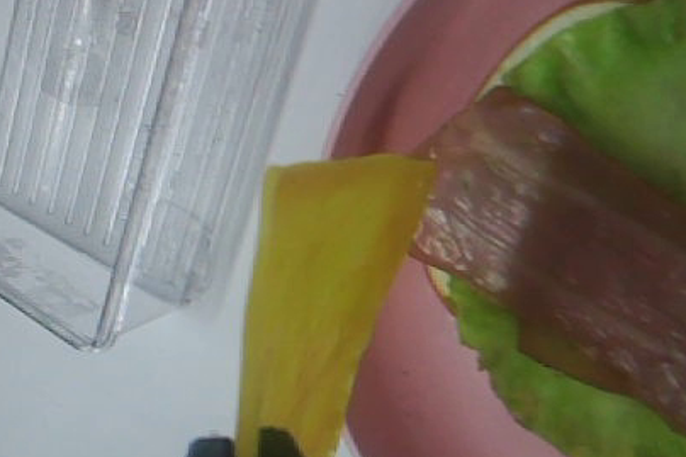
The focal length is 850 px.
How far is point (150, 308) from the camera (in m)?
0.322
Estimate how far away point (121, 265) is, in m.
0.283
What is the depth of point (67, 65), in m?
0.335
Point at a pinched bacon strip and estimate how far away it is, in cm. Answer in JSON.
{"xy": [590, 253], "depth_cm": 20.4}
